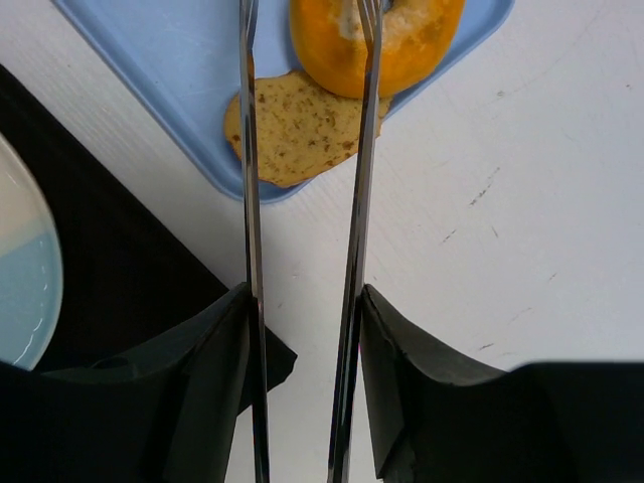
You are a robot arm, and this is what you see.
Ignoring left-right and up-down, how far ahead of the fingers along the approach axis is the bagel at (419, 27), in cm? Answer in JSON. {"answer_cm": 12.2}
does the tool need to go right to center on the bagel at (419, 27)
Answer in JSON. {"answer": true}
